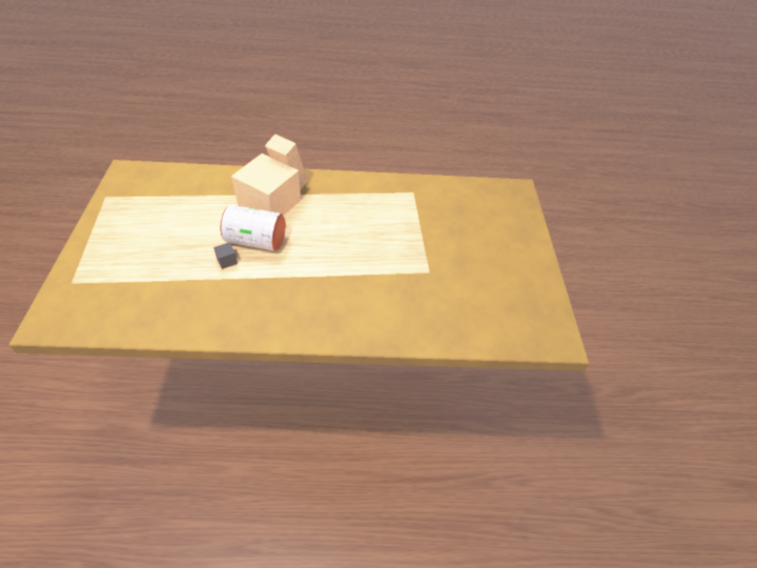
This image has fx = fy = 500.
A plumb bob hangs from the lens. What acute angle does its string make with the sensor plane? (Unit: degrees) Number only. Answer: 50
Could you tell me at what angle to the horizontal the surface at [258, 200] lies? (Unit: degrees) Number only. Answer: 90
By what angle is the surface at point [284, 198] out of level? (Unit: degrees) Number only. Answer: 90
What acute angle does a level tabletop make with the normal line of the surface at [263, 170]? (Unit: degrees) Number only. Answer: 90
